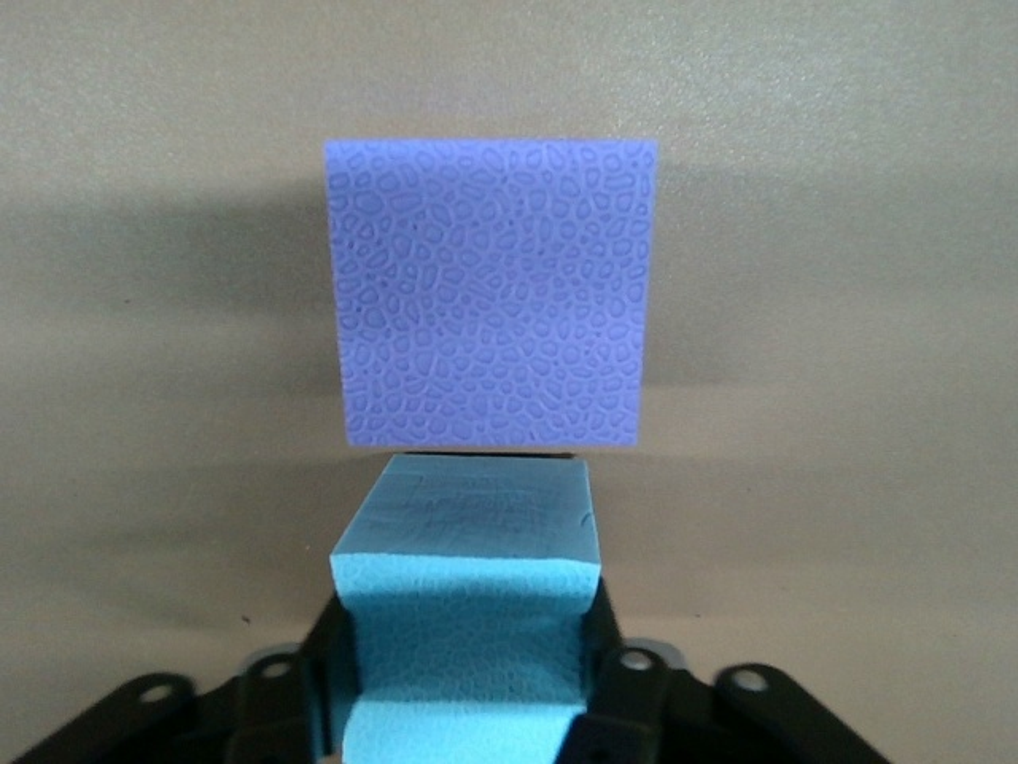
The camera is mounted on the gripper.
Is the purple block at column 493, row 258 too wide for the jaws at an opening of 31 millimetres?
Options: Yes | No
Yes

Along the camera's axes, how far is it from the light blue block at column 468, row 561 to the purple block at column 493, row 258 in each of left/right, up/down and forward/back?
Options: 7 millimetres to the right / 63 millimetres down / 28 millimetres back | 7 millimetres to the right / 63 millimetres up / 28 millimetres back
7 millimetres to the right / 63 millimetres up / 28 millimetres back

